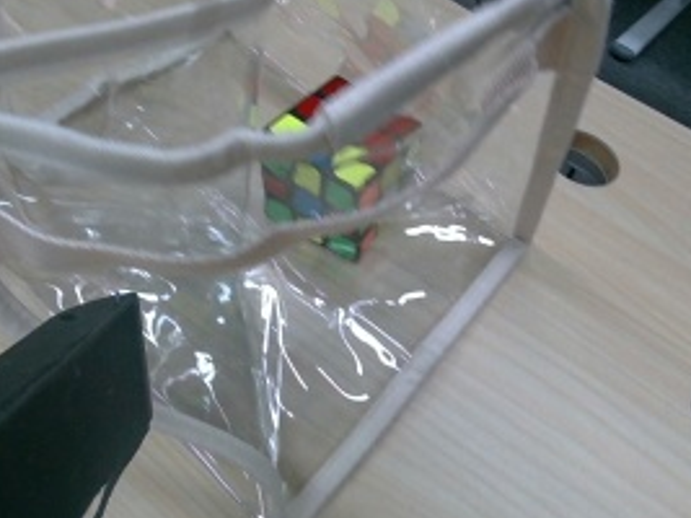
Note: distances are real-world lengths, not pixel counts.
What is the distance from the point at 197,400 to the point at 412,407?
0.308ft

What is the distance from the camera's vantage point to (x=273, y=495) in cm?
22.3

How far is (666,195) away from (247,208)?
257 millimetres

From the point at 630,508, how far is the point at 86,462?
241 millimetres

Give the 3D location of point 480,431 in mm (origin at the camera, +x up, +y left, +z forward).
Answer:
(-77, -60, 247)

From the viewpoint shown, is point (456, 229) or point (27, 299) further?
point (456, 229)

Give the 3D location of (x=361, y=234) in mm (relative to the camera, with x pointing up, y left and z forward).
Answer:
(13, -8, 295)

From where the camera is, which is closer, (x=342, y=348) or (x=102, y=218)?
(x=342, y=348)

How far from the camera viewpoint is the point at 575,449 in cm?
24.7

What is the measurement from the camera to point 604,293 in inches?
11.67

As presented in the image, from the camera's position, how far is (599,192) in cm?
33.8

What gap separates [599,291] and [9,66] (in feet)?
0.905

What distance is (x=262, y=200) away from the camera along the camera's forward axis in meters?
0.300

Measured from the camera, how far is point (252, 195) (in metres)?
0.301

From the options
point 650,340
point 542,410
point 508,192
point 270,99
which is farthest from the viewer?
point 270,99

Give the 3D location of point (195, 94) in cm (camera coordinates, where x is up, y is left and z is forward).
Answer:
(9.8, 8.9, 34.2)

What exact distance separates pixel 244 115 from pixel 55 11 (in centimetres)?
15.0

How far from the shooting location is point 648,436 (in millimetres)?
254

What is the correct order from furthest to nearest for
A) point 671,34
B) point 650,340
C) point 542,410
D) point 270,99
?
point 671,34, point 270,99, point 650,340, point 542,410

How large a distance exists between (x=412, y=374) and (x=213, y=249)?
0.375 ft

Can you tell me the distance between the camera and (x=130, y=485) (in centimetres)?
22.1

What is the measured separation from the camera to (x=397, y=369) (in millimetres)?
258
